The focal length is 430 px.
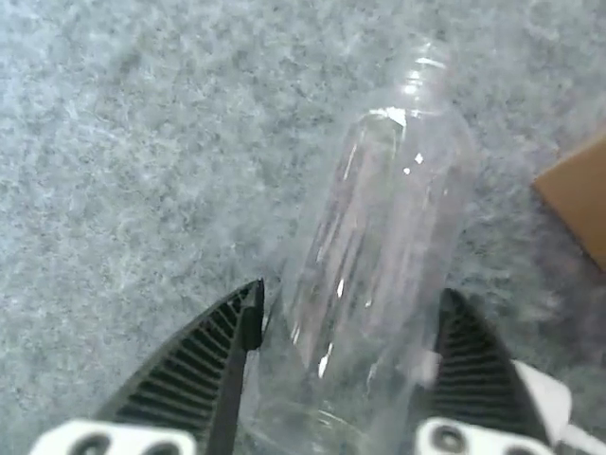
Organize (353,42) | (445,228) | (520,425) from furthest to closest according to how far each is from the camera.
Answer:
(353,42) > (445,228) > (520,425)

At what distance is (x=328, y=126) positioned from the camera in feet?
0.485

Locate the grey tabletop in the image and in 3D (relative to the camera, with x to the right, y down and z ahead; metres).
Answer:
(115, 113), at (-0.070, -0.041, 0.152)

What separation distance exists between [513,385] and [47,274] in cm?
14.1

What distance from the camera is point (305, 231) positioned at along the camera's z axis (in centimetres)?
13.7

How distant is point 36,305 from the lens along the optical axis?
14.1cm

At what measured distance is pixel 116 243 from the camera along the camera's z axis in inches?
5.64

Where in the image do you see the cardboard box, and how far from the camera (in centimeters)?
[579, 195], 12.5 centimeters

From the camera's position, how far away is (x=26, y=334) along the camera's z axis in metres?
0.139

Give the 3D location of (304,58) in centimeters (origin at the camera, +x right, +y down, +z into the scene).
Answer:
(-0.3, -6.1, 15.3)

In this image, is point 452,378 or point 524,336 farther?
point 524,336

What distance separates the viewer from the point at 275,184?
0.145m

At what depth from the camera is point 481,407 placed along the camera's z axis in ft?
0.278

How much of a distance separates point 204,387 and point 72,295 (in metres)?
0.076

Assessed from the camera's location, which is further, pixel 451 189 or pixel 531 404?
pixel 451 189

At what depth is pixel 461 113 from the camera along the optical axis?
147mm

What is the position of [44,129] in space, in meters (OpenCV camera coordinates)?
(-0.096, -0.035, 0.152)

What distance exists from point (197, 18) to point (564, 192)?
0.139m

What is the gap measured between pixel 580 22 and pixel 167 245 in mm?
165
